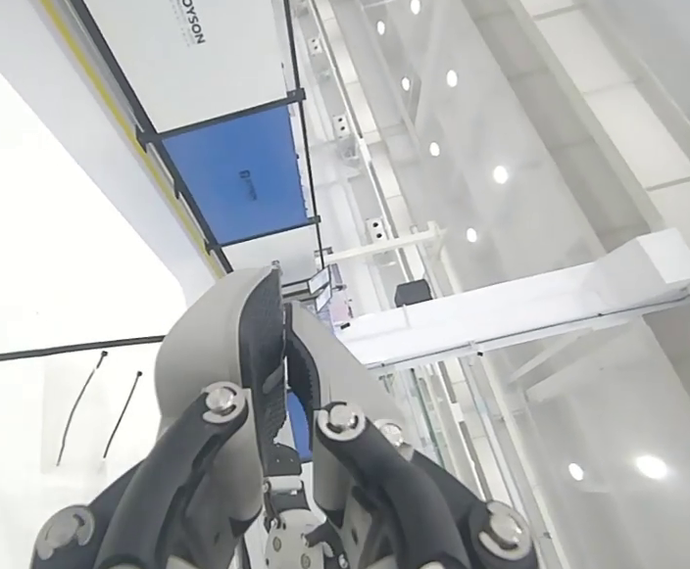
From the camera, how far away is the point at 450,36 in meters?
5.204

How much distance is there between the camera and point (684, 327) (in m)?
3.549

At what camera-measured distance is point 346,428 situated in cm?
8.5

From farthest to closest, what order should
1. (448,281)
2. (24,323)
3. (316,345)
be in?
(448,281) → (24,323) → (316,345)

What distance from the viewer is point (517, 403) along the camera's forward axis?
5388mm

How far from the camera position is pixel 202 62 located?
2088 millimetres

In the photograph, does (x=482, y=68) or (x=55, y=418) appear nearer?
(x=55, y=418)

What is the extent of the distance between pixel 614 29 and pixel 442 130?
1.975m

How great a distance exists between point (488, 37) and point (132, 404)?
17.504ft

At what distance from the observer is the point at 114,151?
1.996m

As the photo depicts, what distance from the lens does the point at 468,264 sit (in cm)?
556.8

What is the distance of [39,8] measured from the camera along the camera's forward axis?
1.586m

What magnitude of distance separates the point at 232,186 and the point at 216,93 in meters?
0.707

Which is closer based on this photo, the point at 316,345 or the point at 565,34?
the point at 316,345

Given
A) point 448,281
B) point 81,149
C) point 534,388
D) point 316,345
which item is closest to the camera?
point 316,345

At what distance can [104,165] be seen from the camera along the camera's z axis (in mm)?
1843

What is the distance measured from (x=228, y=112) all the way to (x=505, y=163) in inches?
131.13

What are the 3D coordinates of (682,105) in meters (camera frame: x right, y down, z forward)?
(2.353, -1.266, 3.504)

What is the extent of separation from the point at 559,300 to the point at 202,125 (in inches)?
124.04

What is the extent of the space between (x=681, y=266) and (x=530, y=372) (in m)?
2.341

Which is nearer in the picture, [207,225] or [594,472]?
[207,225]

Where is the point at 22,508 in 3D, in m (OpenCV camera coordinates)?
(-0.224, 0.156, 0.269)

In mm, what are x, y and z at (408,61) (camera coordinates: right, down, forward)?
(785, -2894, 6016)
